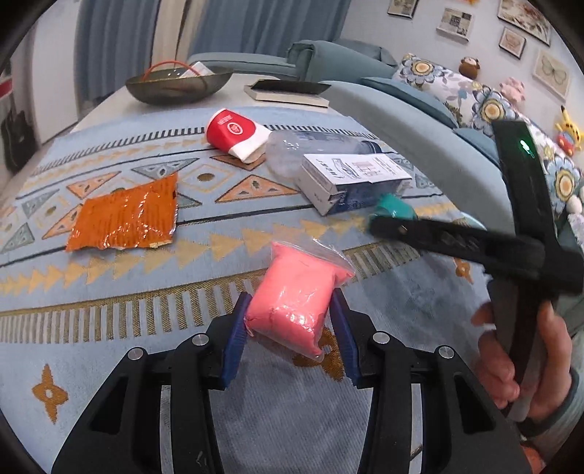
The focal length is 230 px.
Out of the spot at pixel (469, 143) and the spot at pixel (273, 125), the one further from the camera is the spot at pixel (469, 143).
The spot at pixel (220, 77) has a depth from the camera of 36.2 cm.
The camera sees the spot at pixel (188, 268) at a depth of 14.5 cm.
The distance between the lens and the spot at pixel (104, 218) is 14.3 cm.
